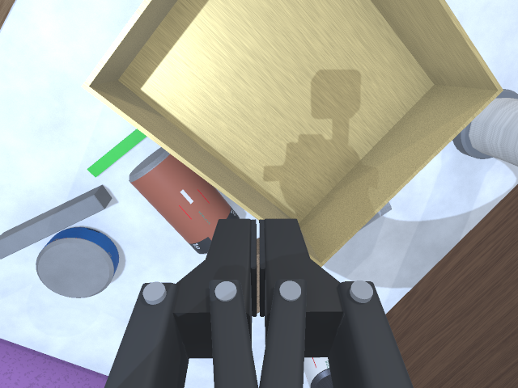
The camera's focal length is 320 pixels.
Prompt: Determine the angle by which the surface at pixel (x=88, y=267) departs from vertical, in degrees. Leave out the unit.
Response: 90

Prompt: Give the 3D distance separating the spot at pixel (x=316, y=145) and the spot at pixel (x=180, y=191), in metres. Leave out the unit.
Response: 0.18

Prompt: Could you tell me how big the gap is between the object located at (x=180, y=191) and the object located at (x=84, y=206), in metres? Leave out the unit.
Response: 0.04

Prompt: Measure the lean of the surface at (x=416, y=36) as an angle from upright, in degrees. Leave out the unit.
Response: 0

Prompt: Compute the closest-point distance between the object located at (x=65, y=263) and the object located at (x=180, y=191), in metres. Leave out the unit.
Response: 0.08

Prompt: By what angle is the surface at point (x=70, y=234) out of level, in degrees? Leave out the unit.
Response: 90

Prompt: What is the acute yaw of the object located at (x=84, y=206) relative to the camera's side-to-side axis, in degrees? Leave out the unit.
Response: 24

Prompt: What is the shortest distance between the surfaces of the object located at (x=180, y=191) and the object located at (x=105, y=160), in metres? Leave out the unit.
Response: 0.02

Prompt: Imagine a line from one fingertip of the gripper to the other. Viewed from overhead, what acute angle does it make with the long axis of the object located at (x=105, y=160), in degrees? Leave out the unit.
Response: 36

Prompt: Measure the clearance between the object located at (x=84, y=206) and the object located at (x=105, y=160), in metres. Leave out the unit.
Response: 0.01

